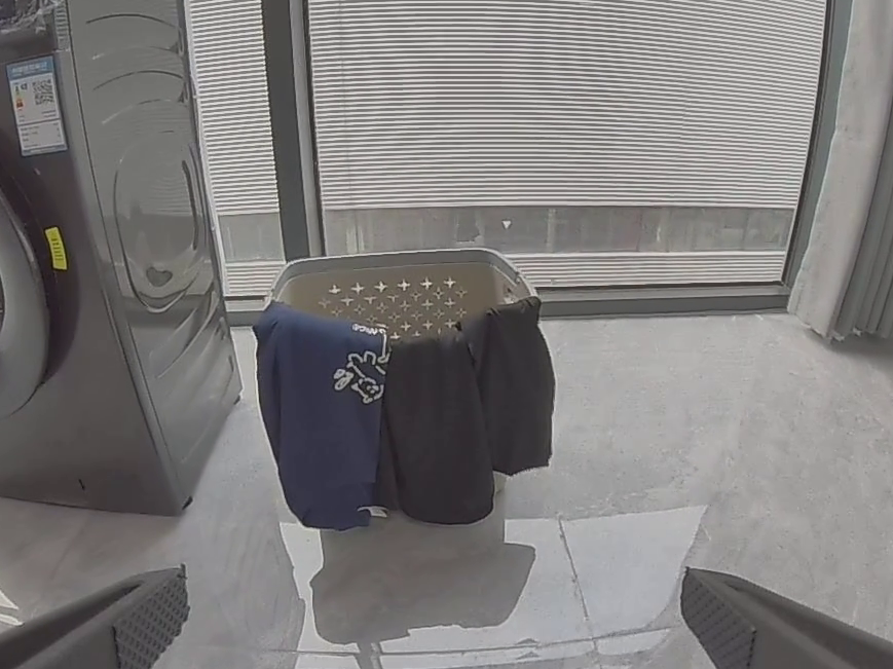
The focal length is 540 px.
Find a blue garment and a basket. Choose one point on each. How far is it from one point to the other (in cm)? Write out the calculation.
Blue garment: at (320, 370), depth ≈ 65.0 cm
Basket: at (402, 293), depth ≈ 93.1 cm
Difference across the image ≈ 13.7 cm
Depth difference = 93.1 - 65.0 = 28.1 cm
Straight-line distance = √(difference across the image² + depth difference²) = √(13.7² + 28.1²) = 31.3 cm
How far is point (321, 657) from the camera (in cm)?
60.1
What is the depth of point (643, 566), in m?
0.709
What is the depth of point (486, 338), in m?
0.688
